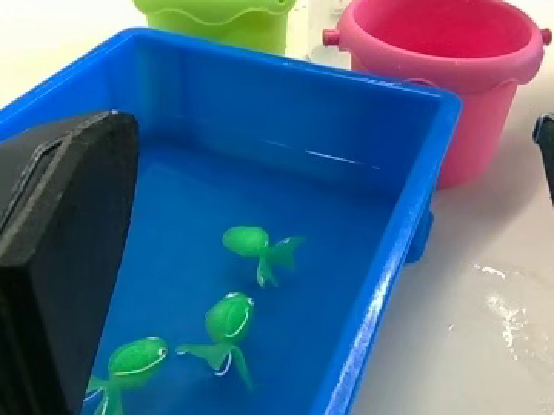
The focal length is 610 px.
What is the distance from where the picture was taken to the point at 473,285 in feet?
0.950

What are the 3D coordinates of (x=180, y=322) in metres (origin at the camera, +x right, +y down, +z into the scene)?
(-0.039, 0.046, 0.252)

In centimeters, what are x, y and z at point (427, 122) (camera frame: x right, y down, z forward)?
(7.2, -4.2, 28.9)

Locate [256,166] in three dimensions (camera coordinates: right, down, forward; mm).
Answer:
(-12, -23, 343)

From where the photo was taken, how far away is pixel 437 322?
0.270 meters

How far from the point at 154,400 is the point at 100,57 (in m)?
0.179

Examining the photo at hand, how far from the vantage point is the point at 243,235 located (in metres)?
0.288

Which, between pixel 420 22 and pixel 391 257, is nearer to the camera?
pixel 391 257

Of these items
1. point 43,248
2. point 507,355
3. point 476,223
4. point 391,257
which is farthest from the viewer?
point 476,223

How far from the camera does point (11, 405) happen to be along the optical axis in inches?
2.57

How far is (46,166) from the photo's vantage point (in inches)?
2.72

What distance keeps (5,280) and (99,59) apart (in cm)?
27.6

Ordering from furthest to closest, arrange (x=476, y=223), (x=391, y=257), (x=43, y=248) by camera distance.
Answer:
(x=476, y=223) > (x=391, y=257) > (x=43, y=248)

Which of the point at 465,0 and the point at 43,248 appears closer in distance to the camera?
the point at 43,248

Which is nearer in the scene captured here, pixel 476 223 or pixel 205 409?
pixel 205 409

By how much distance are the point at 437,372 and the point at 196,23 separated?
9.29 inches

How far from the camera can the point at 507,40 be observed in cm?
33.6

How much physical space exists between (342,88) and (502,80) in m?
0.081

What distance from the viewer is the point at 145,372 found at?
0.234 metres

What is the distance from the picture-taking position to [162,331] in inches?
9.77

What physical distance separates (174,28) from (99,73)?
0.069 metres

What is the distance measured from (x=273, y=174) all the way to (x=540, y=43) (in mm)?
161

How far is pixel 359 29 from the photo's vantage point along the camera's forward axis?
315 millimetres
